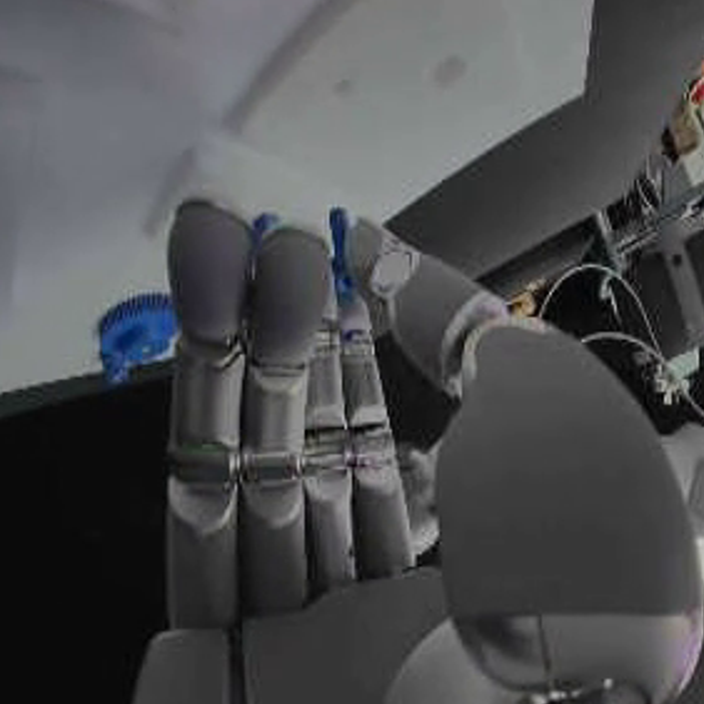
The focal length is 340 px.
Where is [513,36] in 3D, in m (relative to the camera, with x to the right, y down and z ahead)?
(0.067, -0.118, 0.116)

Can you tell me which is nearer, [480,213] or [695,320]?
[480,213]

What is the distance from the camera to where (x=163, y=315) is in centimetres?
20.6

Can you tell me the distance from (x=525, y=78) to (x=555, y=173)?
0.592 ft

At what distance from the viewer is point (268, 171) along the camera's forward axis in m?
0.15

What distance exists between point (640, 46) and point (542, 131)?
0.09 m

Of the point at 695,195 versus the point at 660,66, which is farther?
the point at 695,195

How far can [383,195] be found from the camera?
21.8cm

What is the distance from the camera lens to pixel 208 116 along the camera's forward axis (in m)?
0.11

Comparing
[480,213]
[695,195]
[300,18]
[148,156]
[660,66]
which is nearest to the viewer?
[300,18]

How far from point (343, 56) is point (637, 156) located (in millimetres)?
408

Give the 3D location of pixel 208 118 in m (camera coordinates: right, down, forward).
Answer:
(-0.057, -0.071, 0.114)

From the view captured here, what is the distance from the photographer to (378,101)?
0.14 m

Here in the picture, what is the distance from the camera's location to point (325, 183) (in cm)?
18.0

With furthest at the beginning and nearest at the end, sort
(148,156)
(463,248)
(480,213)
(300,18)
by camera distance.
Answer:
(463,248), (480,213), (148,156), (300,18)

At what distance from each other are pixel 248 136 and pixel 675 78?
31.8 cm

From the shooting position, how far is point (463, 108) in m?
0.16

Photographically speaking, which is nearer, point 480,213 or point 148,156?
point 148,156

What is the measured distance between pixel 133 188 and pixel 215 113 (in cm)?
4.5

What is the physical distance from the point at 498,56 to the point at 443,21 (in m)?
0.04

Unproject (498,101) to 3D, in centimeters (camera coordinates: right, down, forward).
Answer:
(7.8, -11.6, 15.8)

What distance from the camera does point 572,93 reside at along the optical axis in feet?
0.53

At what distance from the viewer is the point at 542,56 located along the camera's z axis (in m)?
0.13
